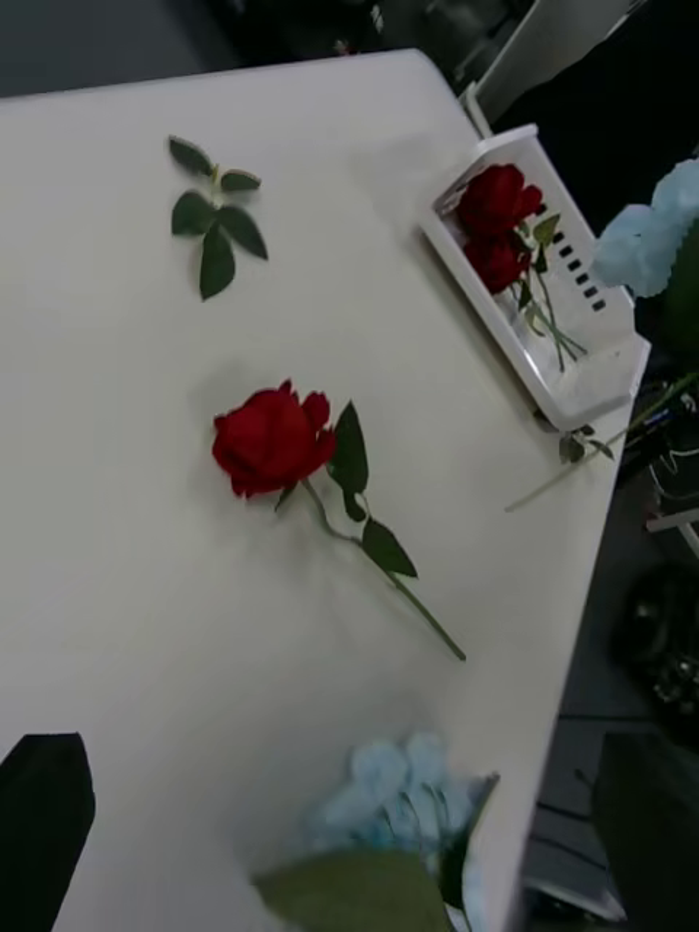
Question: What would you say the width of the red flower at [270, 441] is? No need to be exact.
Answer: about 91 millimeters

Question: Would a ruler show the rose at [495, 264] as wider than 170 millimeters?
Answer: no

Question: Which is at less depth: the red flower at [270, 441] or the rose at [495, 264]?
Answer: the red flower

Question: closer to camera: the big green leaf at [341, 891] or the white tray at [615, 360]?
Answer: the big green leaf

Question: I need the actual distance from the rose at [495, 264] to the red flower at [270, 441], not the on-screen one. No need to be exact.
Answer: about 475 millimeters

